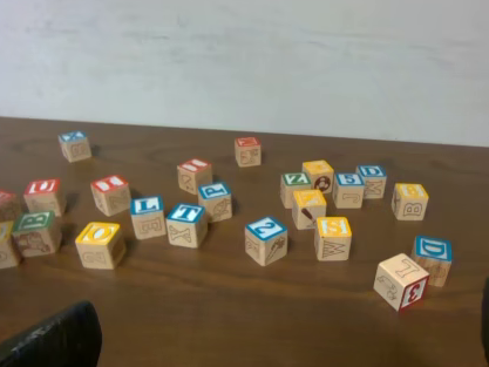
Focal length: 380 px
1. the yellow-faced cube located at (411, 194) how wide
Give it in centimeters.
From the image, the width of the yellow-faced cube located at (411, 194) is estimated at 3.7 centimeters.
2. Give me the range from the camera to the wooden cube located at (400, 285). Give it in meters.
The estimated depth of the wooden cube located at (400, 285) from the camera is 0.300 meters.
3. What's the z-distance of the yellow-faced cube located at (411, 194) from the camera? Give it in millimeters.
The yellow-faced cube located at (411, 194) has a depth from the camera of 408 millimeters.
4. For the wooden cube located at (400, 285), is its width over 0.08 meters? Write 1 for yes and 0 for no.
0
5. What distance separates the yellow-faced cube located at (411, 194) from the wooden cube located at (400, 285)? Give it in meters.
Measured in 3D, the distance from the yellow-faced cube located at (411, 194) to the wooden cube located at (400, 285) is 0.137 meters.
